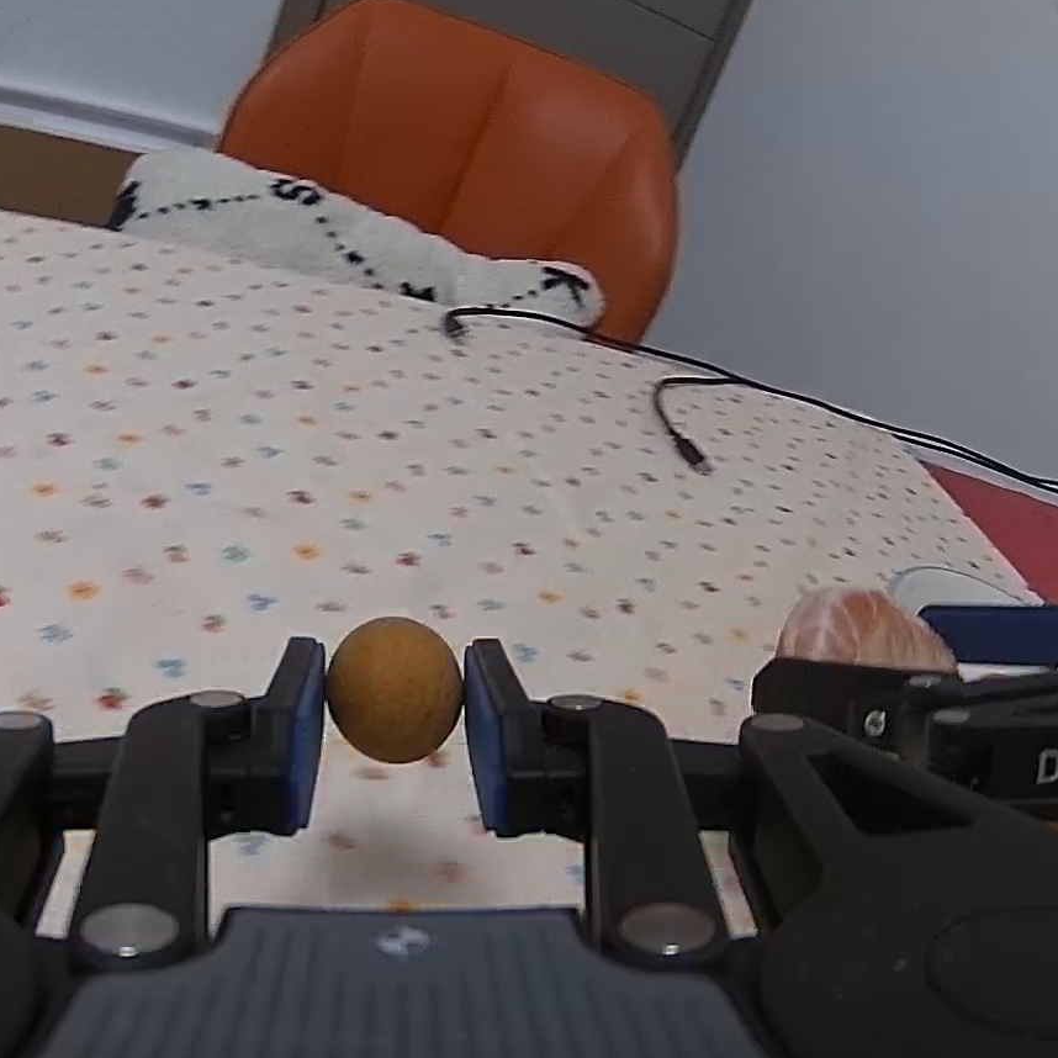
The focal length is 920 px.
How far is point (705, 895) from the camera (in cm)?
6.4
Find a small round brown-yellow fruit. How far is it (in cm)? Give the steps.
Pixel: (391, 680)
Edge pixels: (335, 650), (452, 728)
Span in the image = sqrt((452 - 335)**2 + (728 - 650)**2) = 141 px
Real span ~ 2.3 cm
Distance = focal length * real span / span in the image = 920 * 2.3 / 141 = 15.0 cm
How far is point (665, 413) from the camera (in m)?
0.53
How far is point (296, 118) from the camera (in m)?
0.87
